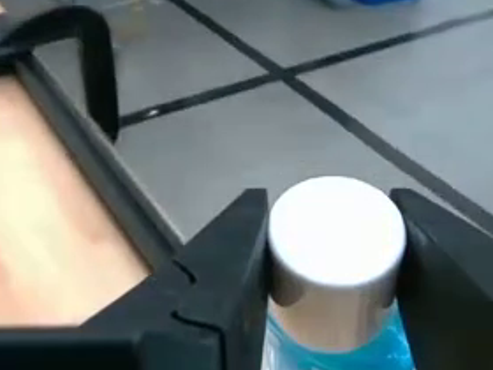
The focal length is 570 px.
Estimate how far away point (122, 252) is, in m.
0.32
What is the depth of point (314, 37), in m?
2.53
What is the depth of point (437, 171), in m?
1.78
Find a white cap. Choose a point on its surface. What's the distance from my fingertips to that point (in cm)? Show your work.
Where the fingertips would meet: pixel (327, 211), depth ≈ 10.9 cm
White cap: pixel (337, 231), depth ≈ 9.0 cm
Ahead = object depth − fingertip depth = 9.0 − 10.9 = -1.9 cm
Right of the fingertips ≈ 0.0 cm
Down from the fingertips ≈ 0.0 cm
Distance = √(ahead² + right² + down²) = √((-1.9)² + 0.0² + 0.0²) = 1.9 cm
